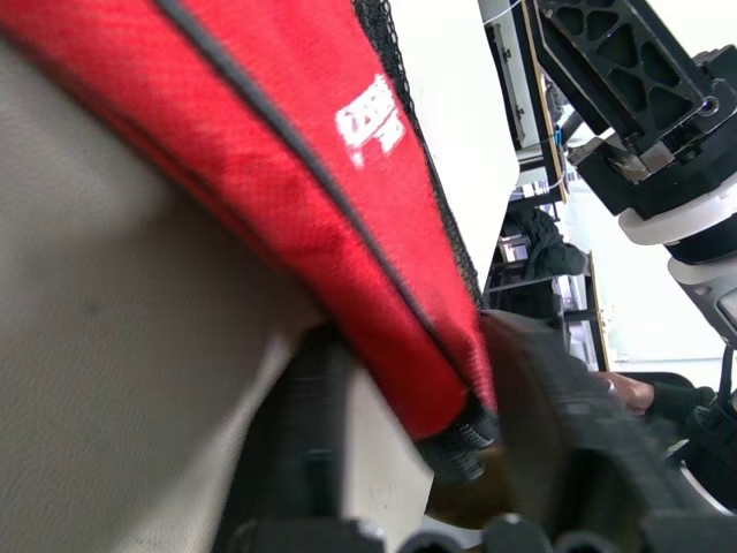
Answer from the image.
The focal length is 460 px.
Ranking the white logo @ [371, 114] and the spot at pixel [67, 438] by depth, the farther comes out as the white logo @ [371, 114].
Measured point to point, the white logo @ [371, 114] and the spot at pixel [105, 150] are 5 centimetres apart.
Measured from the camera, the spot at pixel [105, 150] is 8 centimetres away.
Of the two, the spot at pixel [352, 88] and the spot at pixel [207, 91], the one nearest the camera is the spot at pixel [207, 91].
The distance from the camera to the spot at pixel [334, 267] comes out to 8 centimetres.
